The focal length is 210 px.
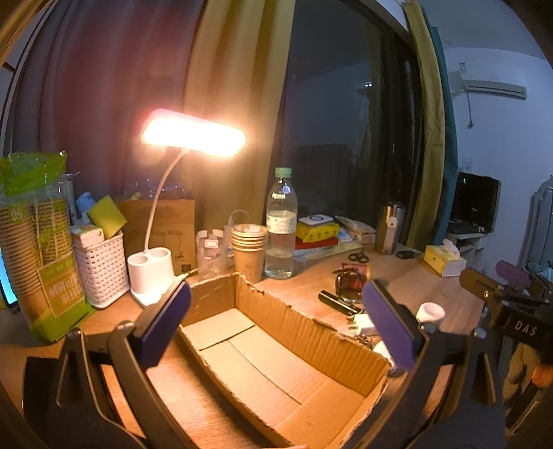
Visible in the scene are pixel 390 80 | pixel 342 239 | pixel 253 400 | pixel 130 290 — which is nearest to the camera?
pixel 253 400

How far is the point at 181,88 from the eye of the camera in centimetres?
37.3

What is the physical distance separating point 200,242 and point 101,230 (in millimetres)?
184

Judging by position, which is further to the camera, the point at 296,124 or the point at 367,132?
the point at 367,132

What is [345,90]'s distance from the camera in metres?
0.850

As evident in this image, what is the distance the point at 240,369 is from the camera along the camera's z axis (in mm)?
213

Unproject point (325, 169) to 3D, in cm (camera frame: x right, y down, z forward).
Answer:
(21.8, -22.9, 85.2)

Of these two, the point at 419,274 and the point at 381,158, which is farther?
the point at 381,158

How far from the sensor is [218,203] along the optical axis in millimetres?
534

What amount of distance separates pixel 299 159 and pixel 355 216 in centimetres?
53.4

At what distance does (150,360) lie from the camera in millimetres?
60

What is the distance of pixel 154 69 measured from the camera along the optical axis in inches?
12.69

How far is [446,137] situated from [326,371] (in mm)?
1307

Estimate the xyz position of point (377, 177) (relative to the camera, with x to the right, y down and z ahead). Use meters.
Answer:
(0.627, -0.280, 1.155)

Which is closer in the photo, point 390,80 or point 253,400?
point 253,400

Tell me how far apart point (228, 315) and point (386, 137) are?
4.041 ft

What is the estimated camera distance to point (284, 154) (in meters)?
0.700

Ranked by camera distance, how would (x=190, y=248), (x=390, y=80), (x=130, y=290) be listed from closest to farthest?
(x=130, y=290), (x=190, y=248), (x=390, y=80)

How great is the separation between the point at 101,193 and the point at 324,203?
0.817 m

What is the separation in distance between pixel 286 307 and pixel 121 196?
0.385 metres

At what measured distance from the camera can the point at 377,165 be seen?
1143 millimetres

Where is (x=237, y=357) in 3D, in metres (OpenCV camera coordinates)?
(-0.047, 0.172, 0.232)

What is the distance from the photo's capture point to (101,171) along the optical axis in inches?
14.53
